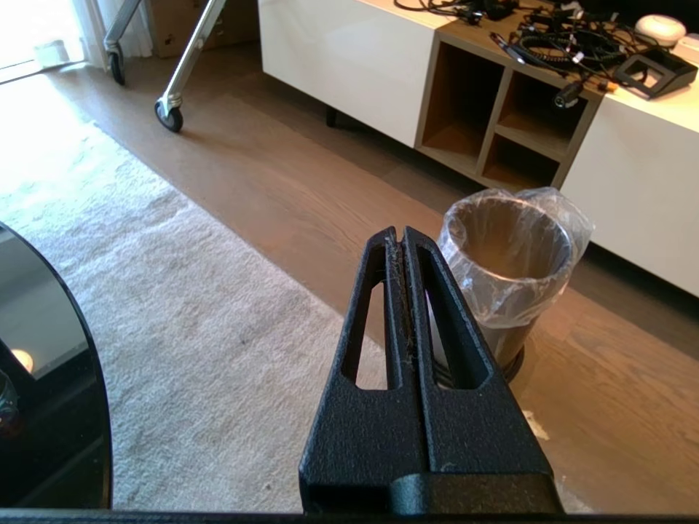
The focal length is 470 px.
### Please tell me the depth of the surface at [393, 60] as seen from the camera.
That's 116.3 cm.

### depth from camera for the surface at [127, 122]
Around 146.7 cm.

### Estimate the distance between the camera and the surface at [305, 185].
130.4 cm.

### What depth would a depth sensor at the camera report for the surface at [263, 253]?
It's about 111.8 cm away.

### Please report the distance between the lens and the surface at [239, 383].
I'd estimate 88.1 cm.

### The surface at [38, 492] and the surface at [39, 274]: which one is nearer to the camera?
Should be the surface at [38, 492].

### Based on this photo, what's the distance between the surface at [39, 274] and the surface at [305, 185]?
Roughly 88.0 cm.

